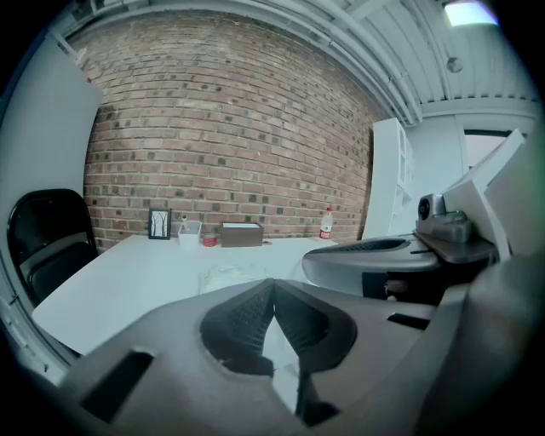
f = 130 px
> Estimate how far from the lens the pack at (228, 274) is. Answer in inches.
approx. 10.6 in
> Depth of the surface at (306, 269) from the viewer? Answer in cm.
approx. 11.3 cm
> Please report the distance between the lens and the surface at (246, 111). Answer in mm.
approx. 578 mm
